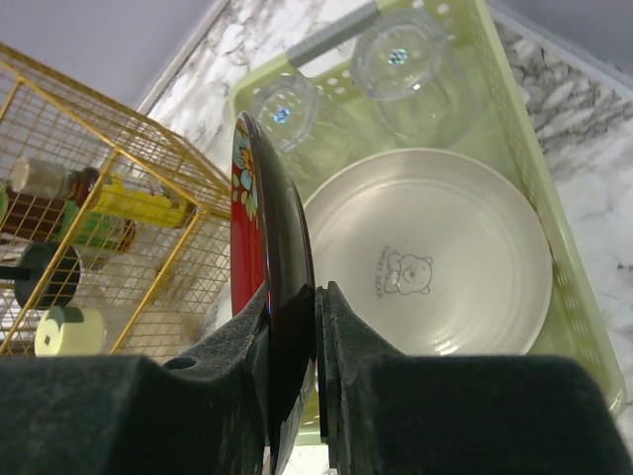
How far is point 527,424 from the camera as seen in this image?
3.0 cm

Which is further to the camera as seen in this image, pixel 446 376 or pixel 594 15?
pixel 594 15

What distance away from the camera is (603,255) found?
260 millimetres

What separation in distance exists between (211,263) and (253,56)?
0.248 m

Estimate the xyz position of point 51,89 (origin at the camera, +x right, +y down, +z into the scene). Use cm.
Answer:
(-24.0, -13.5, 34.3)

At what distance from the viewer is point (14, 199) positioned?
34.4 cm

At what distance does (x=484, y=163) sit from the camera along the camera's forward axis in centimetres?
30.7

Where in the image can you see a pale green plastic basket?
(508, 139)

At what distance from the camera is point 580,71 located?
0.937 ft

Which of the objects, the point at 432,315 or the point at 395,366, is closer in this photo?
the point at 395,366

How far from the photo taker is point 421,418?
0.101 ft

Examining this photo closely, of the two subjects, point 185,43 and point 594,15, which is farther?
point 185,43

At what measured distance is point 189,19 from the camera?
1.658 ft

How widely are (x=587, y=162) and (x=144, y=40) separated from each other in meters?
0.511

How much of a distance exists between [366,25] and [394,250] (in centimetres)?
17.5

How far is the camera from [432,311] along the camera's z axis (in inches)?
11.36

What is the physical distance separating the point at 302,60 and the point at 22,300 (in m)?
0.321

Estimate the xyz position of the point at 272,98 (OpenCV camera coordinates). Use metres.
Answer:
(-0.038, -0.114, 0.312)
